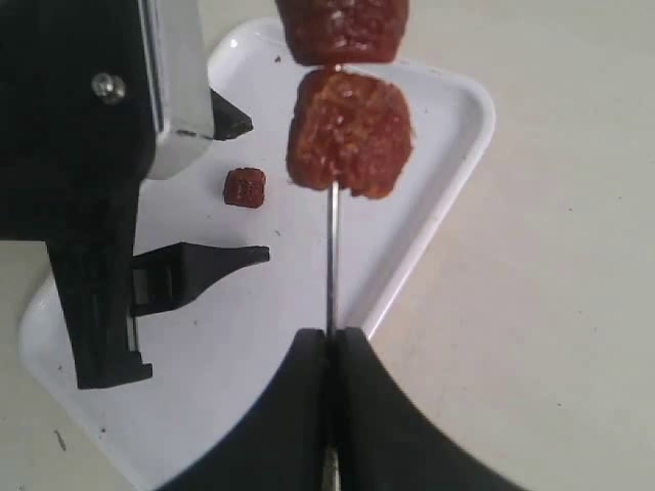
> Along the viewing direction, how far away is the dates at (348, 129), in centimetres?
9.5 centimetres
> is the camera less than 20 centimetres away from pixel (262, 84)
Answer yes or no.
no
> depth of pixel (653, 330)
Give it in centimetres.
20.4 centimetres
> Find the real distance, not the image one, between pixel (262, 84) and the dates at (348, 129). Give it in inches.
9.6 inches
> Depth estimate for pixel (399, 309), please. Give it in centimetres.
24.2 centimetres
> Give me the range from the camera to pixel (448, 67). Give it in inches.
11.1 inches
